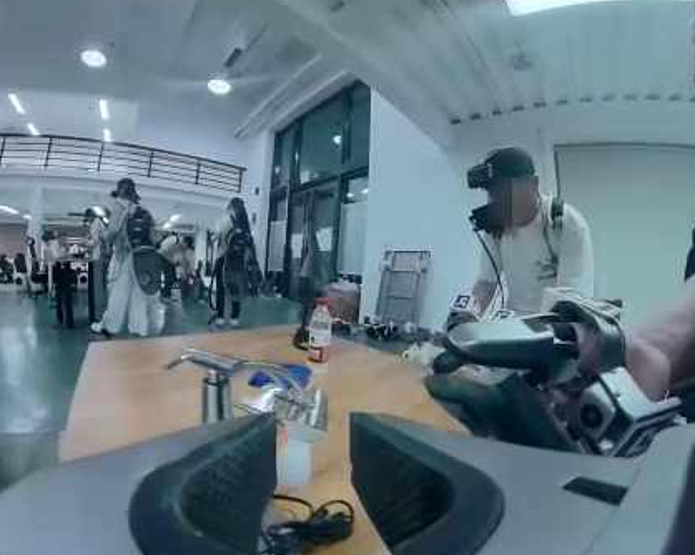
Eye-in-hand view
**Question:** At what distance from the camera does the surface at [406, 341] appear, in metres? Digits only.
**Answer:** 2.849

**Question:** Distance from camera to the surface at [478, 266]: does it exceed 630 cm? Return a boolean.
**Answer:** False

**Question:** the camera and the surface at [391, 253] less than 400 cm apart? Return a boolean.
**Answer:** True

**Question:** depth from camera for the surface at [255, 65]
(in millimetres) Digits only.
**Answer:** 3738

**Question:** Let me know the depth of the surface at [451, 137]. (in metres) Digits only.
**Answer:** 2.736

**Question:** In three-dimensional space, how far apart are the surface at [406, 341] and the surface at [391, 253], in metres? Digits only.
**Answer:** 1.149

